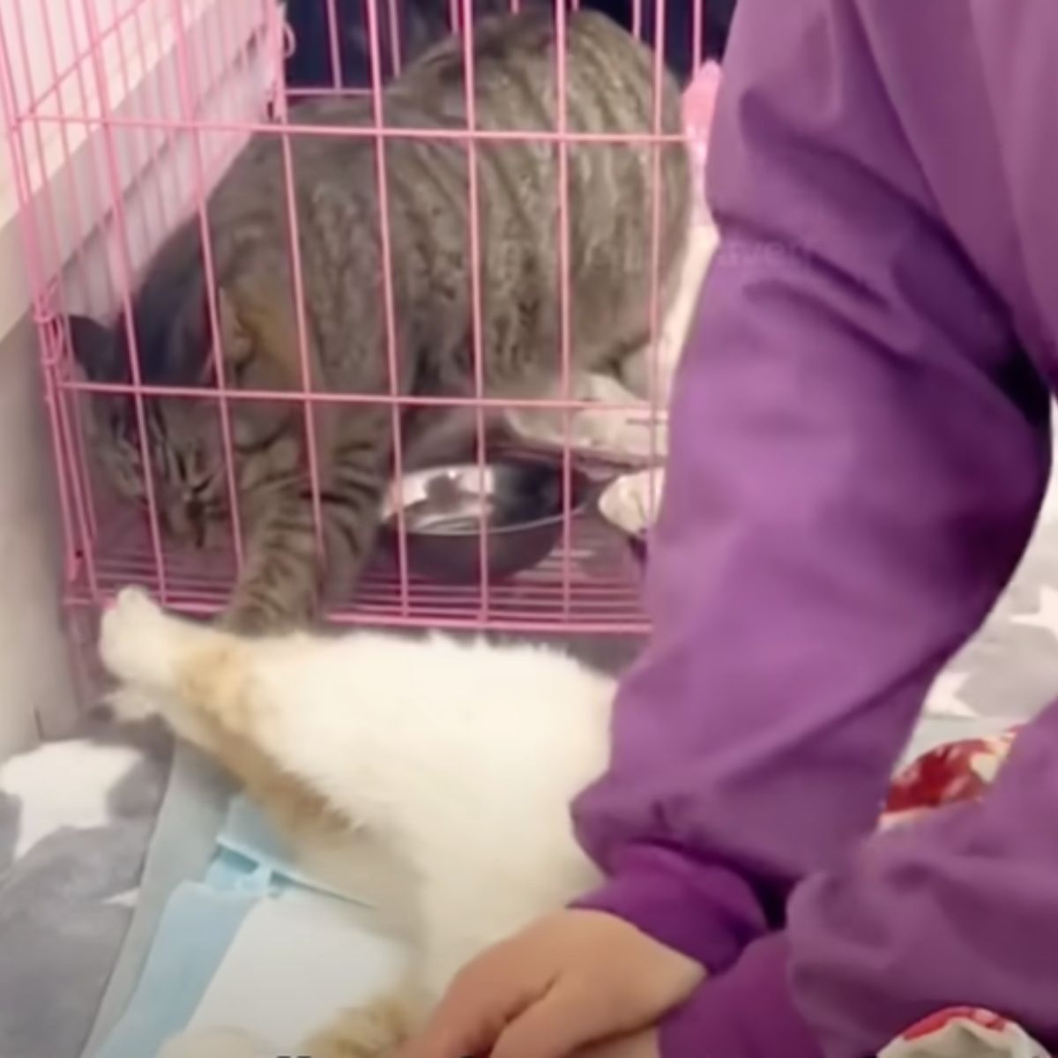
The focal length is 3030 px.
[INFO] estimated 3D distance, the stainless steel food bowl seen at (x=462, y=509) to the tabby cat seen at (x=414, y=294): 0.13 m.
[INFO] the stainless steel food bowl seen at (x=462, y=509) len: 0.13 m.
